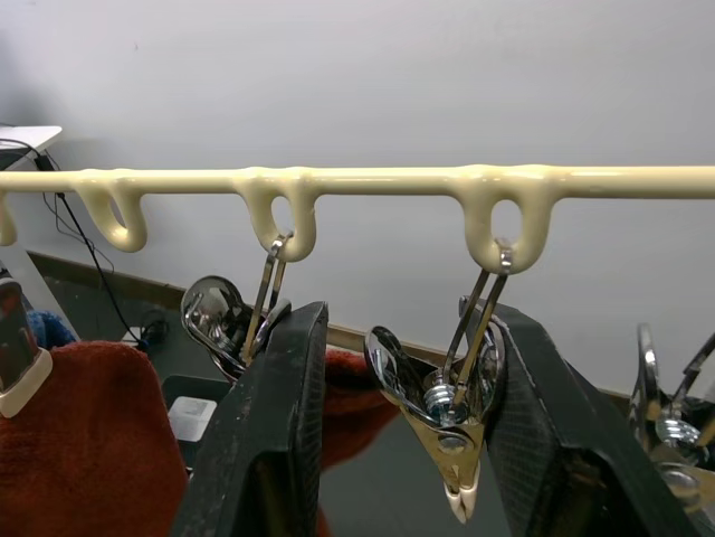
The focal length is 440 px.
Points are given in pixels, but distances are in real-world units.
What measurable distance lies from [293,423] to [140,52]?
3.251 ft

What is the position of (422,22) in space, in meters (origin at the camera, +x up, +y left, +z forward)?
(0.383, -0.101, 0.683)

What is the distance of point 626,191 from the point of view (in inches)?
2.91

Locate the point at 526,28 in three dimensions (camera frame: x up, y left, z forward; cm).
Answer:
(35.5, -25.2, 64.6)

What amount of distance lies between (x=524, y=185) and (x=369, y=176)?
0.097ft

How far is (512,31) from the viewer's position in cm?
65.4

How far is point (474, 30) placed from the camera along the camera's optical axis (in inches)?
26.32

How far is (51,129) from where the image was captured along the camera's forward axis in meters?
0.879

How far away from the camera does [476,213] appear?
0.269ft

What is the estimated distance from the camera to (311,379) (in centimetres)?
7.3

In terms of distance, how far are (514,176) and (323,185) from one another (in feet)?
0.122

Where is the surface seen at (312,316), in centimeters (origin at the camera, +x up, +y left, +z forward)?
(-1.0, 0.9, 8.7)

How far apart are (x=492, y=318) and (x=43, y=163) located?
101.5 centimetres

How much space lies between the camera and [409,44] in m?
0.704

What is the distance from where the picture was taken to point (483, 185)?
0.259 feet

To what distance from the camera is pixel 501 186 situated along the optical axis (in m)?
0.079
